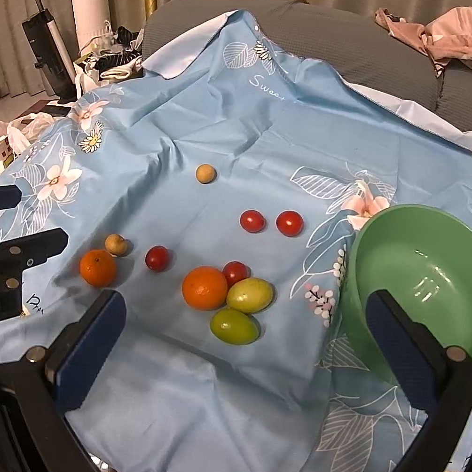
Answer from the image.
Listing them right to left as the camera sees them, which should I name first, the red tomato near (288, 222) or the larger orange near (204, 286)? Answer in JSON.

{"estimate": "the red tomato"}

If the red tomato near (288, 222) and the larger orange near (204, 286) are sorted by x with reverse=False, which ends up last, the larger orange near (204, 286) or the red tomato near (288, 222)? Answer in JSON.

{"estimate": "the red tomato"}

